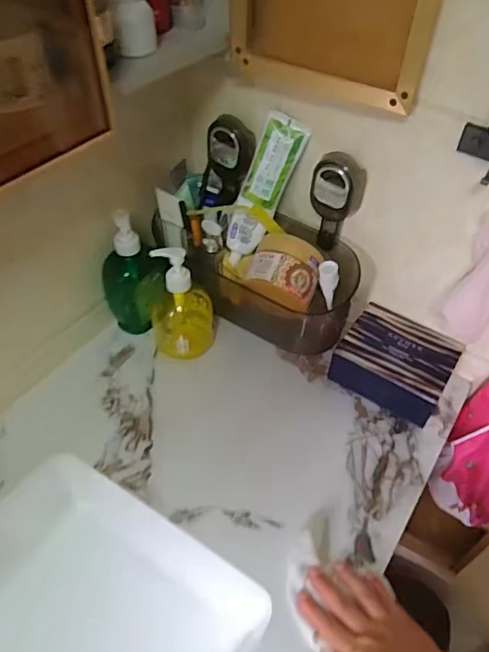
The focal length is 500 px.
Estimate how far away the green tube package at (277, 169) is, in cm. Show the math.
Edge pixels: (284, 114), (251, 206)
Physical size ~ 12.8 cm
Size in pixels = sqrt((284 - 251)**2 + (206 - 114)**2) = 98 px
Distance = focal length * physical size / size in pixels = 500 * 12.8 / 98 = 65.3 cm
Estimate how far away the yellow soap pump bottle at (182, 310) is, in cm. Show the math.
Edge pixels: (180, 248), (183, 359)
Physical size ~ 15.4 cm
Size in pixels = sqrt((183 - 180)**2 + (359 - 248)**2) = 111 px
Distance = focal length * physical size / size in pixels = 500 * 15.4 / 111 = 69.4 cm
